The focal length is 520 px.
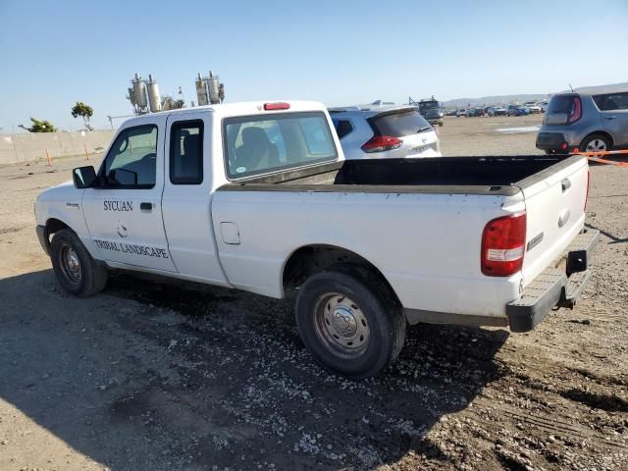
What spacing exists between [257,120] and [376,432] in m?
2.80

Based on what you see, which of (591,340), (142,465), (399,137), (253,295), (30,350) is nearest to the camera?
(142,465)

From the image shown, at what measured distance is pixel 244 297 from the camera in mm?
5363

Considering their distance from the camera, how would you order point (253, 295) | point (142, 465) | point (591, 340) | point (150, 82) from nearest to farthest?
point (142, 465) < point (591, 340) < point (253, 295) < point (150, 82)

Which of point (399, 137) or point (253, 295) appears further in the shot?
point (399, 137)

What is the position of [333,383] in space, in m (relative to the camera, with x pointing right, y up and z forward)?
(0.13, -1.04, 3.64)

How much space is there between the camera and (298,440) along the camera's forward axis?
3.05 m

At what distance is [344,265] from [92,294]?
11.7ft

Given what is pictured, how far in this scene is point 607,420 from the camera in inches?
117

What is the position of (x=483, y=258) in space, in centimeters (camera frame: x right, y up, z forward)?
(93, -13, 283)

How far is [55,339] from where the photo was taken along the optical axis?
15.7 feet

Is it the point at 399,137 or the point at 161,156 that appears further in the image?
the point at 399,137

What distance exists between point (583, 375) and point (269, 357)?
2.23 metres

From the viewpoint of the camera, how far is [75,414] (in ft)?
11.5

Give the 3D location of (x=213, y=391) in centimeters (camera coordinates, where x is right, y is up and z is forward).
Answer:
(-71, -110, 365)

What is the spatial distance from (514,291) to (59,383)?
3353 mm

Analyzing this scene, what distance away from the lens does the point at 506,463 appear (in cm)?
272

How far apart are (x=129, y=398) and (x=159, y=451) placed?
2.35 ft

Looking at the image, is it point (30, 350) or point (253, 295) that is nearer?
point (30, 350)

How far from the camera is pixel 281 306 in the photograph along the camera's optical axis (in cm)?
506

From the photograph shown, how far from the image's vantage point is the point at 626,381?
3309 millimetres

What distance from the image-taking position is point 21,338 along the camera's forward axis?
192 inches

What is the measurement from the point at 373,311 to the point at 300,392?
0.77 meters
